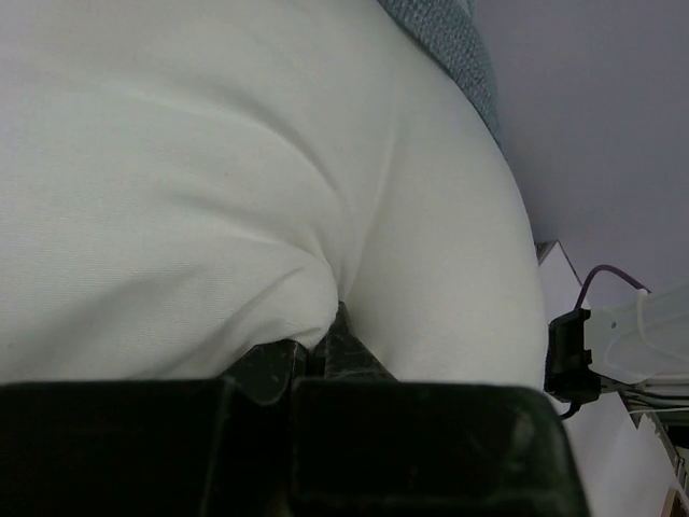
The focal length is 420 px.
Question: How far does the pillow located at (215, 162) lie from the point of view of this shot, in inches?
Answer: It's about 5.2 inches away.

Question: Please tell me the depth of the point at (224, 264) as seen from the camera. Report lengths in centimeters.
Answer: 12.2 centimeters from the camera.

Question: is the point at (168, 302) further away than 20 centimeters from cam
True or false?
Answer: false

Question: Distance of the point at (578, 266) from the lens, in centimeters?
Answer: Close to 69.7 centimeters.

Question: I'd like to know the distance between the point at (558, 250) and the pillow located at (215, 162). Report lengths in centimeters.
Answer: Estimated: 68.3 centimeters.

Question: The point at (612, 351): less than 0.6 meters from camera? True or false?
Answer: true

